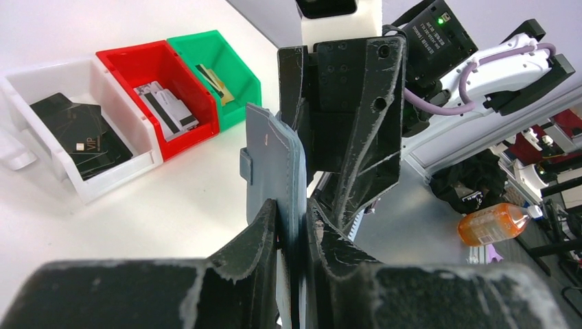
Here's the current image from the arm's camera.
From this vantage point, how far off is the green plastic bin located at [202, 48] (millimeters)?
Close to 586 millimeters.
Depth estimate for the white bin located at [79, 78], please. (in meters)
It's roughly 0.436 meters from the lens.
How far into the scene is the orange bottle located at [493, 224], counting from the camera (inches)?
Looks like 31.4 inches.
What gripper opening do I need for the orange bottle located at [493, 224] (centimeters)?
About 9.2 centimeters across.
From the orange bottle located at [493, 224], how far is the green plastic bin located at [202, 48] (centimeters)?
Around 85.0 centimeters.
